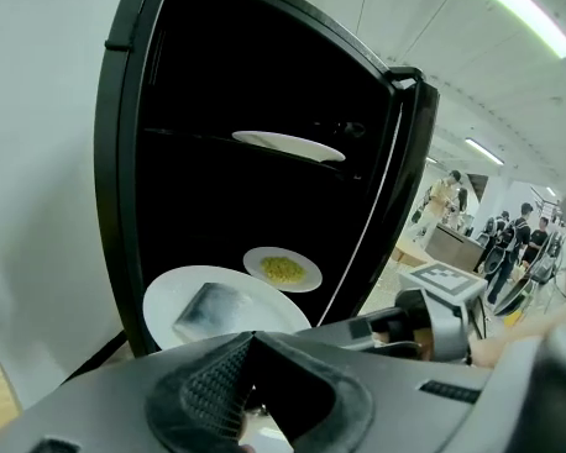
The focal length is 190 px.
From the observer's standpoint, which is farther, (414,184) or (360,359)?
(414,184)

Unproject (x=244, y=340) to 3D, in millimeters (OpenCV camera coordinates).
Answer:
(-19, 62, 89)

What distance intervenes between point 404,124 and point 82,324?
987 mm

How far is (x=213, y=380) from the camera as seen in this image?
6.0cm

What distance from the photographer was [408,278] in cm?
16.3

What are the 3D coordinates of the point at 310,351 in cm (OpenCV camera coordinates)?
(1.5, 5.9, 7.9)

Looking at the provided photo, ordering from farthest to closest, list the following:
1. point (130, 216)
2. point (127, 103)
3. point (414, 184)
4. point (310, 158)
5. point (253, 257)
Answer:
1. point (253, 257)
2. point (414, 184)
3. point (310, 158)
4. point (130, 216)
5. point (127, 103)

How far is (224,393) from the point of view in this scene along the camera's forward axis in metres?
0.066

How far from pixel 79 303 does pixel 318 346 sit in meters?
0.730

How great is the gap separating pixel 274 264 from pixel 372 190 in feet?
0.698

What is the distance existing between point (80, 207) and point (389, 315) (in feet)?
2.213

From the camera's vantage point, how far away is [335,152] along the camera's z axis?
201 millimetres

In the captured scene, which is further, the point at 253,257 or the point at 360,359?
the point at 253,257

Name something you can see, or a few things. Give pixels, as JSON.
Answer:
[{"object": "held plate", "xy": [169, 298]}]

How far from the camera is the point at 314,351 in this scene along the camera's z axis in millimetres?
78

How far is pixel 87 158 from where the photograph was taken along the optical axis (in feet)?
1.048

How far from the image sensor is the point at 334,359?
70 millimetres

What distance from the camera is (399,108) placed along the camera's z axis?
0.256 m
